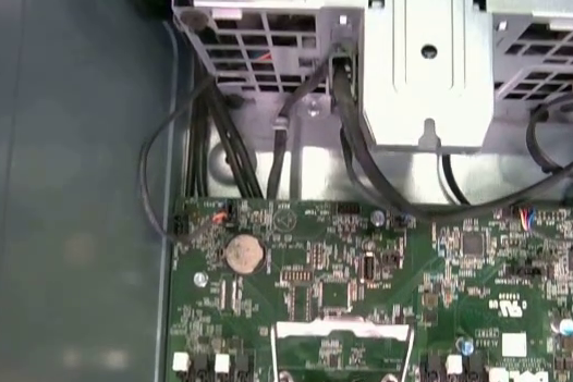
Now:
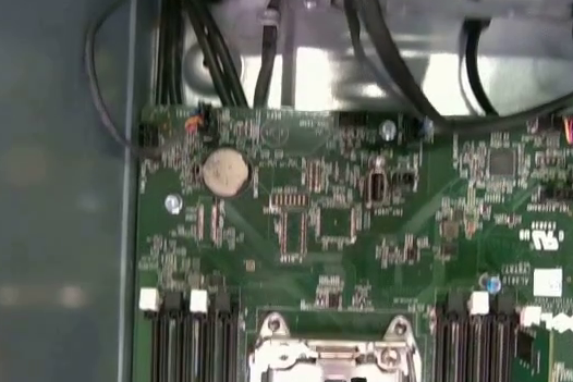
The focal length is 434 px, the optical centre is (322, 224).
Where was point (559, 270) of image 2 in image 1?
[523, 334]
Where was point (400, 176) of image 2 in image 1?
[388, 257]
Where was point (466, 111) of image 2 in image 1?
[444, 199]
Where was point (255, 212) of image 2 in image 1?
[268, 286]
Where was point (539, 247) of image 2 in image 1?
[506, 314]
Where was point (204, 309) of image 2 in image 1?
[226, 370]
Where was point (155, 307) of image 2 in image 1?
[185, 368]
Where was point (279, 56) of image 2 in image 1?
[288, 153]
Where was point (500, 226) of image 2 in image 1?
[473, 297]
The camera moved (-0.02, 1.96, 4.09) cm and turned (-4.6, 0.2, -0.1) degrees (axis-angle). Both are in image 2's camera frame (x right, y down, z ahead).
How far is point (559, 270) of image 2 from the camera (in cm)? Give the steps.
In image 1: (523, 334)
Lens distortion: small
Without the rotation = (523, 334) rotated by (4.6, -0.2, 0.1) degrees = (518, 298)
Parallax in x = 518 - 559 = -41 px
Pixels from centre = 518 - 322 = 196 px
Depth = (focal length * move right - pixels from centre * move ahead) / parallax = (434 * (-0.02) - 196 * 4.09) / (-41) = (-8.68 - 801.64) / (-41) = -810.32 / (-41) = 19.8 cm
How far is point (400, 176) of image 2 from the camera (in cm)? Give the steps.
In image 1: (388, 257)
Lens distortion: small
Without the rotation = (388, 257) rotated by (4.6, -0.2, 0.1) degrees = (386, 222)
Parallax in y = 222 - 176 = 46 px
Pixels from centre = 222 - 224 = -2 px
Depth = (focal length * move down - pixels from centre * move ahead) / parallax = (434 * 1.96 - (-2) * 4.09) / 46 = (850.64 - (-8.18)) / 46 = 858.82 / 46 = 18.7 cm
